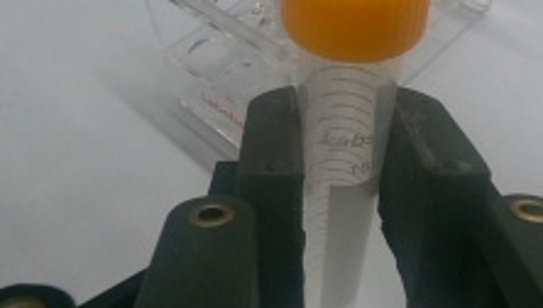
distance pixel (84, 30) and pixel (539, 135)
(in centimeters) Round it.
24 centimeters.
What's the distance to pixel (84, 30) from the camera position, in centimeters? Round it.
30 centimeters.
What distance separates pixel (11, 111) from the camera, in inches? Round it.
10 inches.
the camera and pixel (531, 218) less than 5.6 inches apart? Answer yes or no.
Yes.
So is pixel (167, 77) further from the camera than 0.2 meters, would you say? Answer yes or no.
Yes.
